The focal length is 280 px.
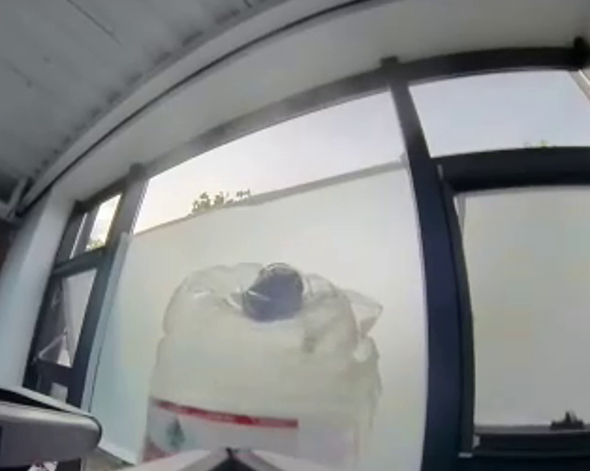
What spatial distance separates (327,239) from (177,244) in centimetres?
78.2

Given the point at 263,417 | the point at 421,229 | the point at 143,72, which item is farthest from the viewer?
the point at 143,72

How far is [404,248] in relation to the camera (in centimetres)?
92.3

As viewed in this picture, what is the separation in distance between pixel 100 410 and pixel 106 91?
2075mm

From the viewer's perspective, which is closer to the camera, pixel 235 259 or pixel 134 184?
pixel 235 259

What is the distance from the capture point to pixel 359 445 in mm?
249

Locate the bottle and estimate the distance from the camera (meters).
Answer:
(267, 361), 0.226 meters

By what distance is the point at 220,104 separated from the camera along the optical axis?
5.059ft

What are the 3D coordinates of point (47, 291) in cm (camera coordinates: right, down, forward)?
(-198.3, 35.7, 173.4)

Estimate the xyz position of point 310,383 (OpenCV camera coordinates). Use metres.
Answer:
(0.018, 0.128, 0.227)

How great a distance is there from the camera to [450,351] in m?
0.645

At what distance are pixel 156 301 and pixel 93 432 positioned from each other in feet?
4.159

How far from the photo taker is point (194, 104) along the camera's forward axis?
152.3 centimetres

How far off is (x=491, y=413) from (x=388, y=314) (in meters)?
0.393

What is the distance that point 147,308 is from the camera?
125.3 cm

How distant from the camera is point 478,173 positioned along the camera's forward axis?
2.901ft

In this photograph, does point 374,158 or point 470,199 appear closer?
point 470,199

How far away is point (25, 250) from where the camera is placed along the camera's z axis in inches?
68.31
